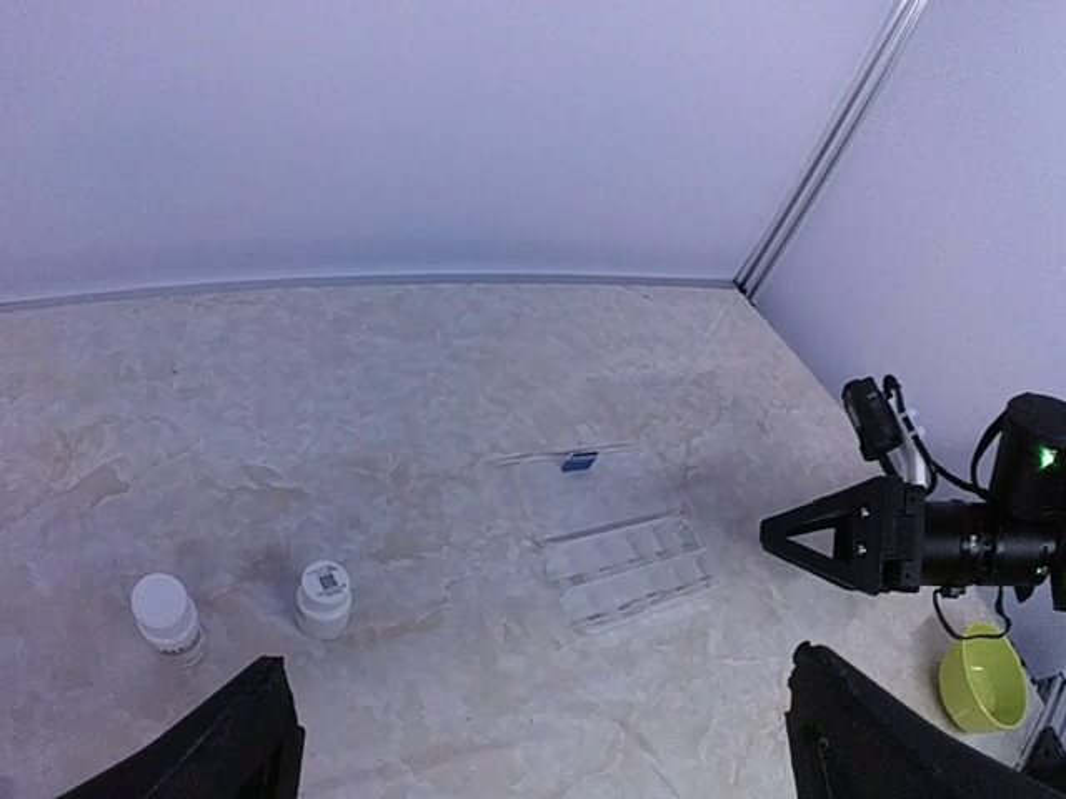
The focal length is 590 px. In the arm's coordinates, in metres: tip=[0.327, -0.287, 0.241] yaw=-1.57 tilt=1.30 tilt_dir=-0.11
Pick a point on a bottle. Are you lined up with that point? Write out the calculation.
Bottle: at (164, 611)
Spot straight below the gripper: below the picture
Error right in the picture ≈ -0.124 m
Error up in the picture ≈ 0.066 m
Picture right, in the arm's axes = (cos(yaw), sin(yaw)) = (cos(-1.57), sin(-1.57)) = (0.001, -1.000)
Picture up, in the arm's axes = (-sin(yaw), cos(yaw)) = (1.000, 0.001)
Move = error right * picture right + error up * picture up = -0.124 * (0.001, -1.000) + 0.066 * (1.000, 0.001) = (0.066, 0.124) m
Target = tip + move = (0.327, -0.287) + (0.066, 0.124) = (0.393, -0.163) m
Distance to move = sqrt(0.066^2 + 0.124^2) = 0.140 m
Lined up (within 0.02 m)? 0.140 >= 0.02, so no
